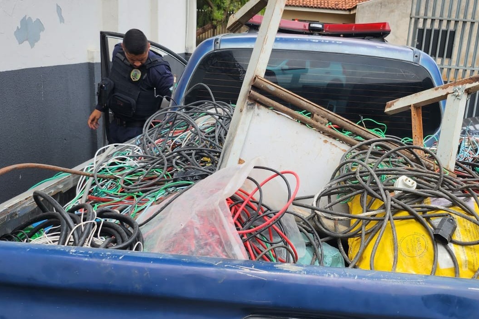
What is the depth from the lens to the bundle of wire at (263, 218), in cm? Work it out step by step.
Edge pixels: (263, 166), (263, 260)
Physical span across the line of sight: about 35.2 cm
Span in the image = 260 - 166 = 94 px
Focal length: about 480 px
Distance from the camera = focal length * physical span / span in the image = 480 * 35.2 / 94 = 179.7 cm
